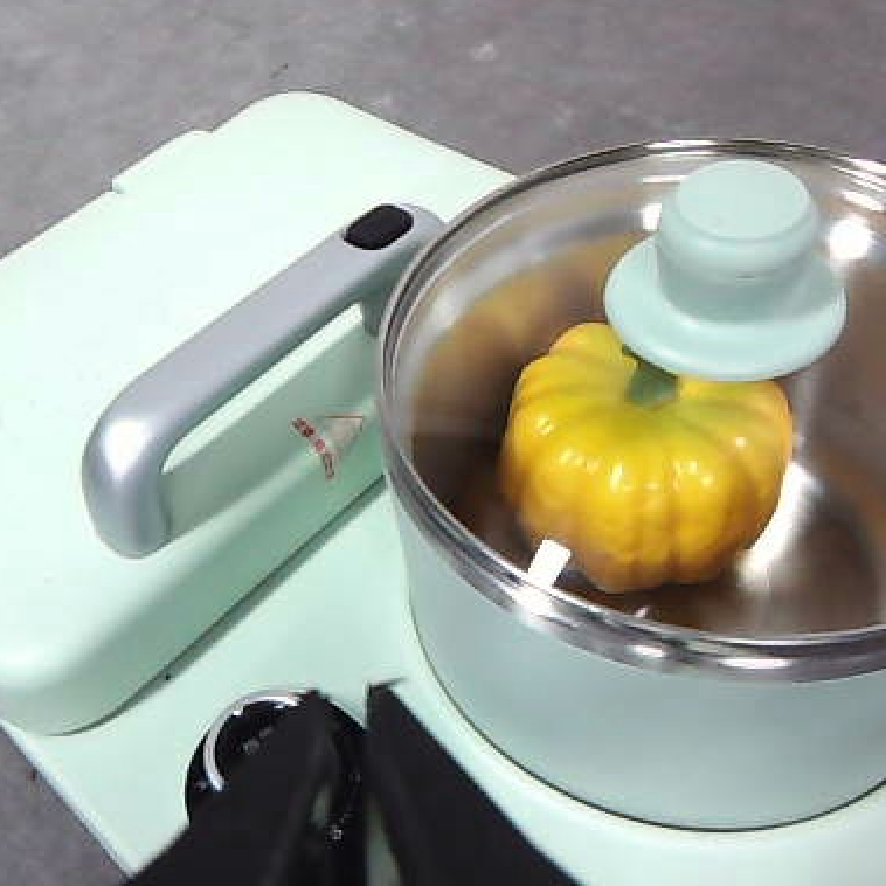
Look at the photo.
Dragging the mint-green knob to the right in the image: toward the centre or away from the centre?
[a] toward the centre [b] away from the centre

[b] away from the centre

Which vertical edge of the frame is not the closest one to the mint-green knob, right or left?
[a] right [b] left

[b] left

